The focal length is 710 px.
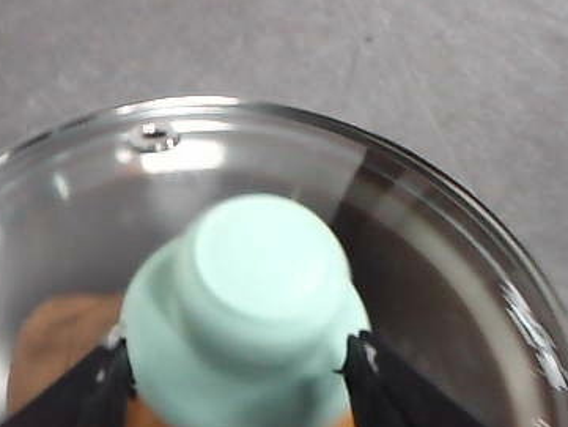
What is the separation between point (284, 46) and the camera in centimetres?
44.2

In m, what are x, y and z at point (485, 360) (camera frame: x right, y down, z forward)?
(0.050, 0.036, 0.184)

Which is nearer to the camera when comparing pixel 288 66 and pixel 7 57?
pixel 7 57

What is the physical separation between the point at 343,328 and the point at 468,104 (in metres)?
0.340

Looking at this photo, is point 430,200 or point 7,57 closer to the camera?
point 430,200

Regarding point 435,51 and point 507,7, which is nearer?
point 435,51

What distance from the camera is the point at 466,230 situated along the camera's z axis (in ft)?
0.640

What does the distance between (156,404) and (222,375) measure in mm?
14

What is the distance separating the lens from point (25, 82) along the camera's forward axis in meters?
0.388

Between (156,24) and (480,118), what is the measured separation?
0.672 feet

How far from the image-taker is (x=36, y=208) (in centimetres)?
17.5

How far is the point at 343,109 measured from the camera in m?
0.418

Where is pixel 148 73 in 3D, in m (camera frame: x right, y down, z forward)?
(-0.078, -0.081, 0.408)

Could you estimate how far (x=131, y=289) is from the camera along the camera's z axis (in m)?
0.132

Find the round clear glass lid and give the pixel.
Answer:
(95,200)

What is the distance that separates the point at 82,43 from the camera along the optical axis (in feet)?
1.359

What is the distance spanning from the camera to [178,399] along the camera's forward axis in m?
0.122

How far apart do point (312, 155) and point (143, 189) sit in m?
0.049
